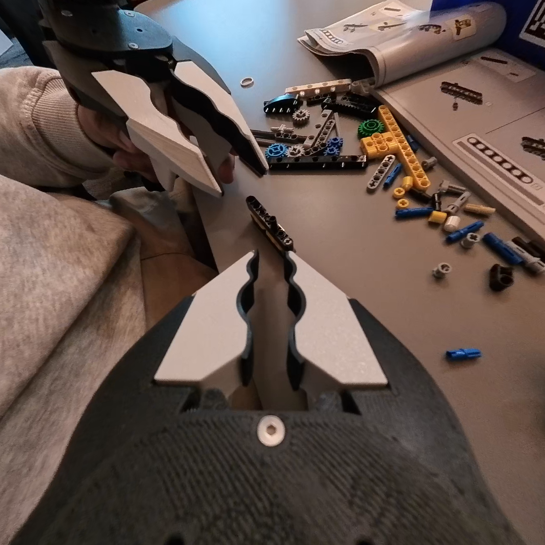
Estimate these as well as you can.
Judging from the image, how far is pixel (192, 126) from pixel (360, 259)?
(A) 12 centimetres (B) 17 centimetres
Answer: B
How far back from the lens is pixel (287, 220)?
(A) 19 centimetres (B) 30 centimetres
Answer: A
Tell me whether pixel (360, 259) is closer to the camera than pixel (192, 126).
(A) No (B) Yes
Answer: B
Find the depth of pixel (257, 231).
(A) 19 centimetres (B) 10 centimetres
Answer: A
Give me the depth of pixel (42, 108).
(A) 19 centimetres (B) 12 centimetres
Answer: A
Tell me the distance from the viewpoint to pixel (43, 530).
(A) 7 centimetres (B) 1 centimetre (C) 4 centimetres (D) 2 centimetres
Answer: C
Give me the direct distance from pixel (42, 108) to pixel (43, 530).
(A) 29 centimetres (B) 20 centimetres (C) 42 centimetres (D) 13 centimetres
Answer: A
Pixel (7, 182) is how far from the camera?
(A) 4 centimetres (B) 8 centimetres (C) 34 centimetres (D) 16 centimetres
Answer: D
